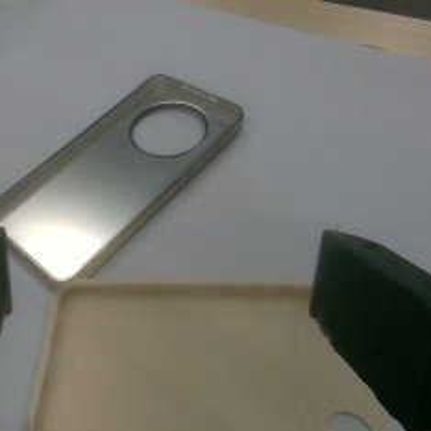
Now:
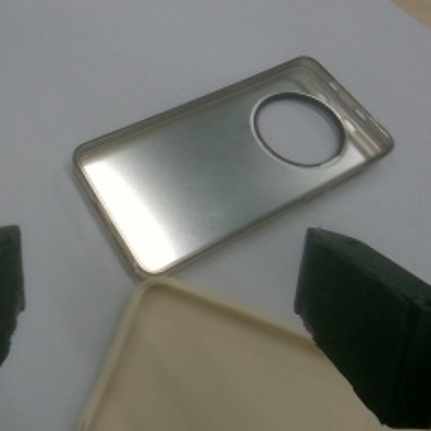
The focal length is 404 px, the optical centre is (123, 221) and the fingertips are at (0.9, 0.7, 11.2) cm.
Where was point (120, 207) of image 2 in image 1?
[30, 241]
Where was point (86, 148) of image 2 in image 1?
out of view
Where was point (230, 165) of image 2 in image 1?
[118, 177]
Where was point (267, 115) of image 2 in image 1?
[140, 129]
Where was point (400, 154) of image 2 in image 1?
[255, 116]
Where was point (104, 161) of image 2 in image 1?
[13, 214]
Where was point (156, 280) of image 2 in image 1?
[69, 285]
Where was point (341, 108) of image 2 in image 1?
[197, 101]
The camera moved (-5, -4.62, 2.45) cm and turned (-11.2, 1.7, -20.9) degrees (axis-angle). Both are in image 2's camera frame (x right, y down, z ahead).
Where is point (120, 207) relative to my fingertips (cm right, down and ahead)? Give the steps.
In image 1: (30, 241)
Lens distortion: small
Without the rotation = (30, 241) rotated by (11.2, -1.7, 20.9) degrees = (29, 125)
Disparity in x = 29 − 120 = -91 px
Pixels from centre = 29 − 123 = -94 px
Depth = (focal length × move right − pixels from centre × move ahead) / disparity = (404 × (-5) − (-94) × 2.45) / (-91) = (-2020 − (-230.3)) / (-91) = -1789.7 / (-91) = 19.7 cm
Right of the camera = (x − centre x) × depth / focal length = (120 − 123) × 19.7 / 404 = -0.1 cm
Down from the camera = (y − centre y) × depth / focal length = (207 − 221) × 19.7 / 404 = -0.7 cm
From the fingertips = (right, down, depth) − fingertips = (-0.1, -0.7, 19.7) − (0.9, 0.7, 11.2) = (-1.0, -1.4, 8.5) cm
Would the fingertips close on that exact spot? no
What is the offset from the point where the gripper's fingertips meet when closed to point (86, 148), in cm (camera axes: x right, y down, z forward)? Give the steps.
In image 1: out of view, so can't triangulate
Depth by eye ≈ 21.4 cm
Right of the camera = (x − centre x) × depth / focal length = (86 − 123) × 21.4 / 404 = -2.0 cm
Down from the camera = (y − centre y) × depth / focal length = (148 − 221) × 21.4 / 404 = -3.9 cm
From the fingertips = (right, down, depth) − fingertips = (-2.0, -3.9, 21.4) − (0.9, 0.7, 11.2) = (-2.9, -4.6, 10.2) cm
Would the fingertips close on that exact spot? no
